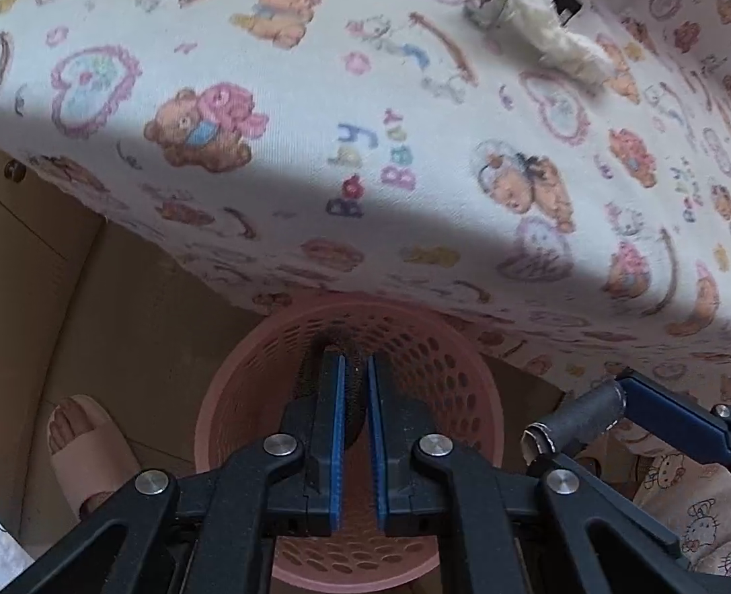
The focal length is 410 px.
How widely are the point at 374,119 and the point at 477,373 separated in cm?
26.6

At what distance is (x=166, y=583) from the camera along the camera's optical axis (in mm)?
51

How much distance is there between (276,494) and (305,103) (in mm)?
100

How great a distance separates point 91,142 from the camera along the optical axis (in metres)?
0.095

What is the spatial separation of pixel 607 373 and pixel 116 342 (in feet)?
1.802

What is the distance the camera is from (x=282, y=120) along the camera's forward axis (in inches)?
4.13

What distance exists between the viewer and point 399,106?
0.117 meters

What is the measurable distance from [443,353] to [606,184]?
0.240 meters

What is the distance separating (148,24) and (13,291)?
341 millimetres

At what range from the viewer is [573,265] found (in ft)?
0.403

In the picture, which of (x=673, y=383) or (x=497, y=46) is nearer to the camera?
(x=497, y=46)

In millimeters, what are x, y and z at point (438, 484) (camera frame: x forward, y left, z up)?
(72, -14, -36)

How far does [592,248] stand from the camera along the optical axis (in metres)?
0.124

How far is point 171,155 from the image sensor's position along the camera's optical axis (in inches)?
3.90

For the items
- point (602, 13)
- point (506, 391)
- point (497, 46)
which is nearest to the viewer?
point (497, 46)

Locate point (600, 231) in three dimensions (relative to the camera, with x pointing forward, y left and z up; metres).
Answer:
(0.127, -0.083, 0.021)

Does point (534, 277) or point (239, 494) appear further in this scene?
point (534, 277)

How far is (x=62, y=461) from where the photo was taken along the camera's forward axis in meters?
0.350

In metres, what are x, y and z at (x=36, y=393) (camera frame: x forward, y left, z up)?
(0.386, 0.406, -0.133)

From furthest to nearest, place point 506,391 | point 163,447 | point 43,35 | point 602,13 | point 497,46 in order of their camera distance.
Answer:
point 506,391
point 163,447
point 602,13
point 497,46
point 43,35

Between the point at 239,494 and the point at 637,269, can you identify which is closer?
the point at 239,494

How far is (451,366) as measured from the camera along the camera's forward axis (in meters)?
0.357

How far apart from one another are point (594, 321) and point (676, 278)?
0.042 m
